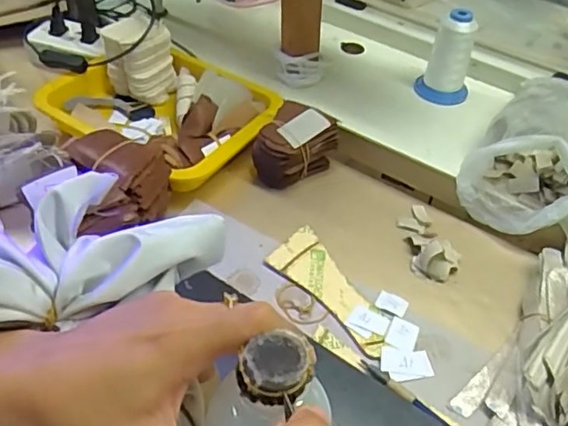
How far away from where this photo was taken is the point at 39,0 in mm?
817

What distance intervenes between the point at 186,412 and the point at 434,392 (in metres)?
0.269

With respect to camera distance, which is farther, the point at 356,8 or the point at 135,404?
the point at 356,8

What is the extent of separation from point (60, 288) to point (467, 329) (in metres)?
0.363

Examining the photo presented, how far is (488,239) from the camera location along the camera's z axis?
59.5 cm

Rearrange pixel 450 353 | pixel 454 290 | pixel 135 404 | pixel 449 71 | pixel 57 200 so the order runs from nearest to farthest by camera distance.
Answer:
pixel 135 404, pixel 57 200, pixel 450 353, pixel 454 290, pixel 449 71

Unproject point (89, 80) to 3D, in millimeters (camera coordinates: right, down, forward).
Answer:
(-249, -170, 725)

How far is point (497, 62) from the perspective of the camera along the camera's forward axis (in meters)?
0.749

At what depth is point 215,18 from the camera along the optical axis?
2.711 feet

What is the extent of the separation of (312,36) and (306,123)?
0.158 m

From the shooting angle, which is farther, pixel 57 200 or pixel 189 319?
pixel 57 200

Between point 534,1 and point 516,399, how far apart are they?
2.441ft

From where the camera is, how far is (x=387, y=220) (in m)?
0.607

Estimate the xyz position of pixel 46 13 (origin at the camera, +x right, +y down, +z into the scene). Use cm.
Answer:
(-34.1, -28.7, 81.3)

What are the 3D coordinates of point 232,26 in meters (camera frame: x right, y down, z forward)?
(-0.075, -0.274, 0.818)

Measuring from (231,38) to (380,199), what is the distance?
0.350 metres

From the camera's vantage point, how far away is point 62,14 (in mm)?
801

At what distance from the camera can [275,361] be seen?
9.18 inches

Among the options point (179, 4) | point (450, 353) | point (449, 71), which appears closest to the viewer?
point (450, 353)

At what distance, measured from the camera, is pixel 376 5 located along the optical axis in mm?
863

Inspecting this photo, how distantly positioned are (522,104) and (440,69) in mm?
130

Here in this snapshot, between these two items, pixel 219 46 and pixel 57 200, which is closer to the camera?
pixel 57 200

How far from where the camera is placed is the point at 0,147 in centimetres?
56.6
